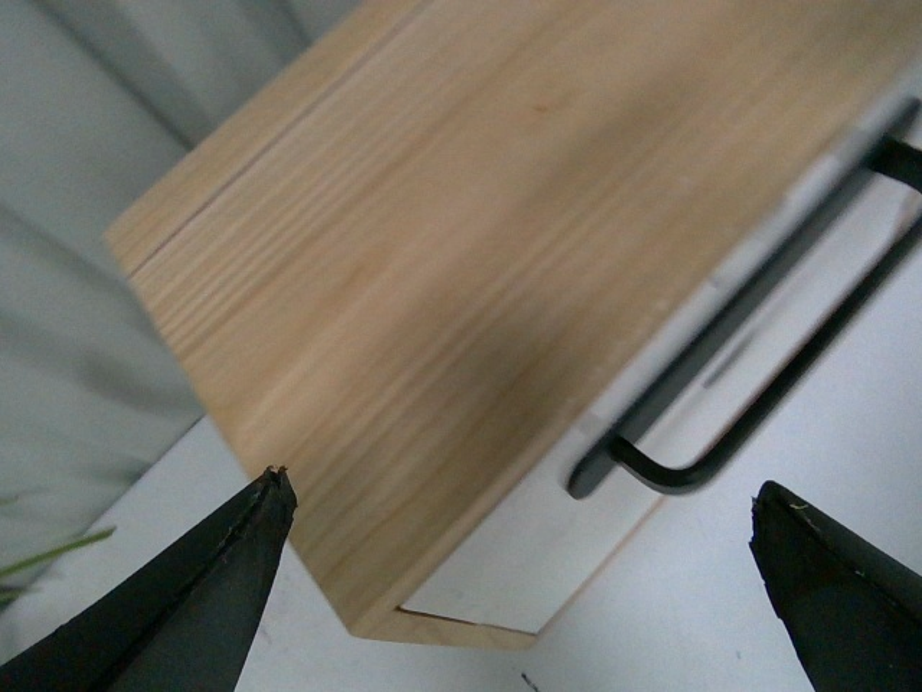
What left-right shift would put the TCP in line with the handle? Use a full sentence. For the fingers to line up with the handle, the hand should shift 0.138 meters to the right.
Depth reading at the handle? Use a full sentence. The depth of the handle is 0.192 meters.
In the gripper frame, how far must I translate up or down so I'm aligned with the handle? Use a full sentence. In the tool frame, the handle's up/down displacement from the approach line is 0.030 meters up.
